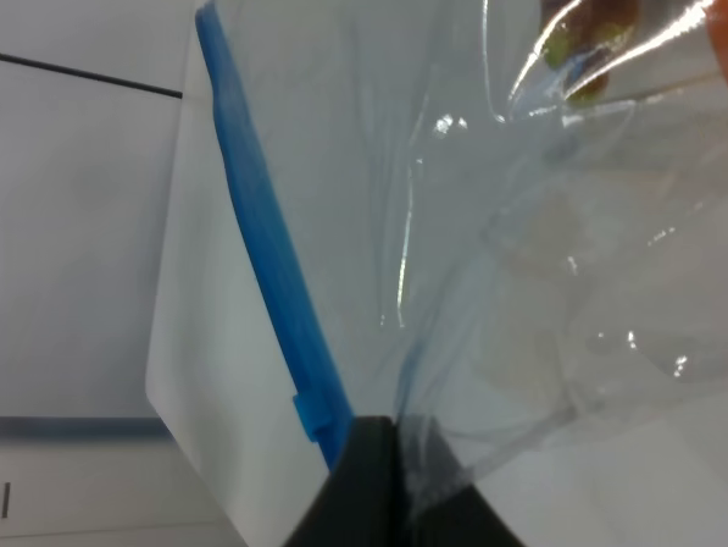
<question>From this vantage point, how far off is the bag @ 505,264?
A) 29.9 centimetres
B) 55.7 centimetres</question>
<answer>A) 29.9 centimetres</answer>
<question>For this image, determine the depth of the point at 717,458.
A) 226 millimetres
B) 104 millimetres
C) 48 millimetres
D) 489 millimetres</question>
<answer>A) 226 millimetres</answer>
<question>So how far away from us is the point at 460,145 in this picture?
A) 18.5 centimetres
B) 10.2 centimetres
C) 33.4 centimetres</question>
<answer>C) 33.4 centimetres</answer>
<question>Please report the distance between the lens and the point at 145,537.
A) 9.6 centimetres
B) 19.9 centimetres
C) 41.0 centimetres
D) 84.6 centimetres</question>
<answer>D) 84.6 centimetres</answer>
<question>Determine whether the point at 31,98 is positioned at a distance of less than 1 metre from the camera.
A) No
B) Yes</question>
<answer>B) Yes</answer>
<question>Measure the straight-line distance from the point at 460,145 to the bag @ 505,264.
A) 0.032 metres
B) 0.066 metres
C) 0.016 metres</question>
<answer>B) 0.066 metres</answer>
